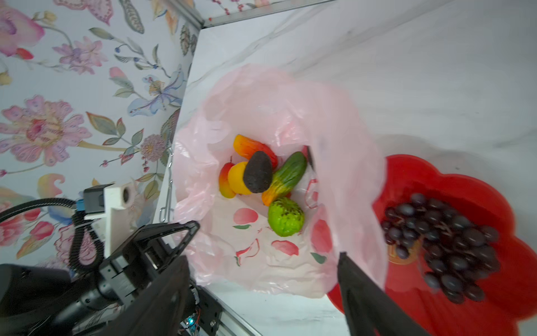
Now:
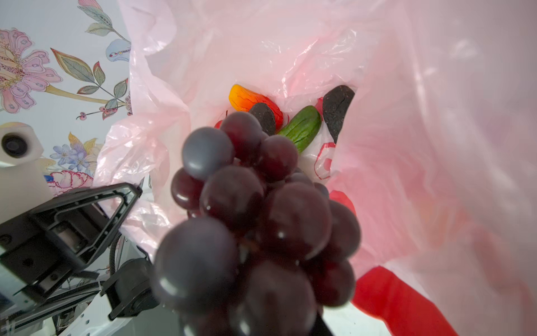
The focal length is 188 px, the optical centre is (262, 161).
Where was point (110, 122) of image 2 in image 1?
[127, 166]
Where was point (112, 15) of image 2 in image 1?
[134, 81]
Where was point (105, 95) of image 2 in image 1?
[124, 144]
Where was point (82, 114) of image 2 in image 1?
[105, 162]
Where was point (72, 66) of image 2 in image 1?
[100, 123]
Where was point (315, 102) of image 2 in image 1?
[302, 147]
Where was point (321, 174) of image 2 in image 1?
[310, 204]
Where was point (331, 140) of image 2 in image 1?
[315, 177]
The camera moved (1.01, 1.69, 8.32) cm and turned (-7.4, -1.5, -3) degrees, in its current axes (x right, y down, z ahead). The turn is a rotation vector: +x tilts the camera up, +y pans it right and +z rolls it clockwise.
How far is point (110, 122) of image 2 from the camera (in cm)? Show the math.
Same point in image 1: (127, 166)
Lens distortion: small
Without the rotation = (127, 166) rotated by (7.4, 1.5, 3) degrees = (134, 135)
Disparity in x = 134 − 110 = 24 px
Pixels from centre = 134 − 262 = -128 px
Depth = (focal length × move right − pixels from centre × move ahead) ÷ disparity = (188 × 1.01 − (-128) × 8.32) ÷ 24 = (189.88 − (-1064.96)) ÷ 24 = 1254.84 ÷ 24 = 52.3 cm
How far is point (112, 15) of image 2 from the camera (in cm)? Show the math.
Same point in image 1: (134, 81)
Lens distortion: small, but non-square pixels can throw off triangulation
Estimated depth ≈ 46.1 cm
